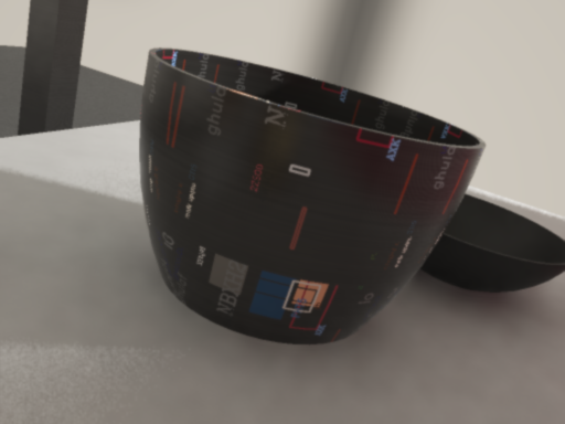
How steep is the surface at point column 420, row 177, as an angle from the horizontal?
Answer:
roughly 89°
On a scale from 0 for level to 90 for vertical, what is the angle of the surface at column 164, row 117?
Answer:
roughly 87°
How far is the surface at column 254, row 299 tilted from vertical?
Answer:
roughly 21°
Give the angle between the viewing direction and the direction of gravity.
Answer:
roughly 71°
